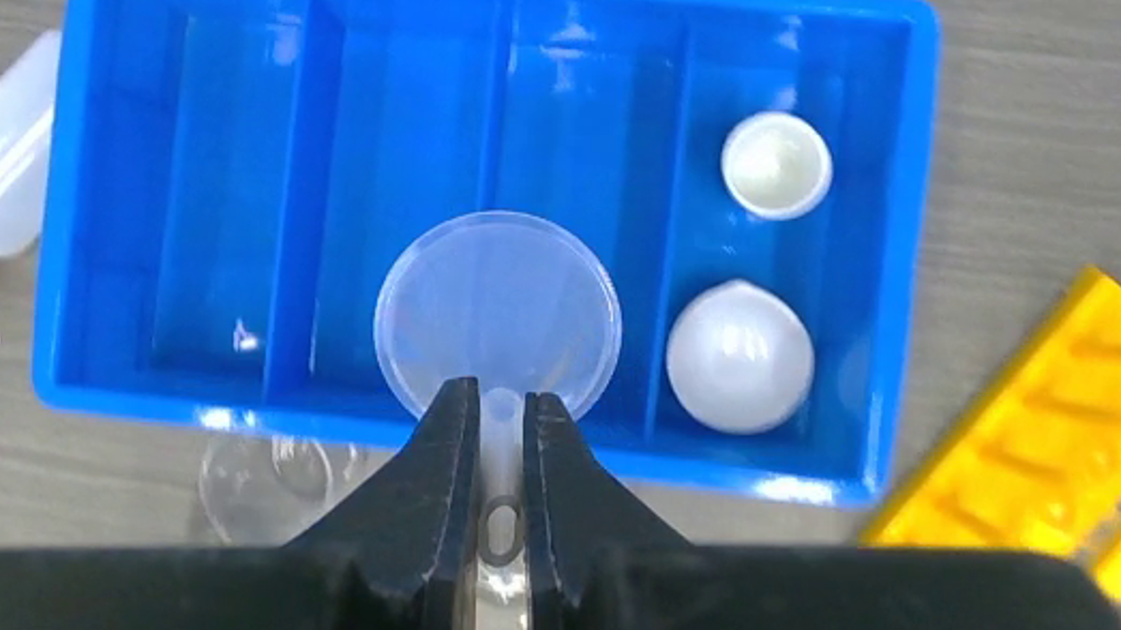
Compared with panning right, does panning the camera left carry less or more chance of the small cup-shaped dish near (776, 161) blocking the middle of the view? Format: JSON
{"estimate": "less"}
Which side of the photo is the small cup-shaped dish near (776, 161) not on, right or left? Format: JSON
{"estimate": "left"}
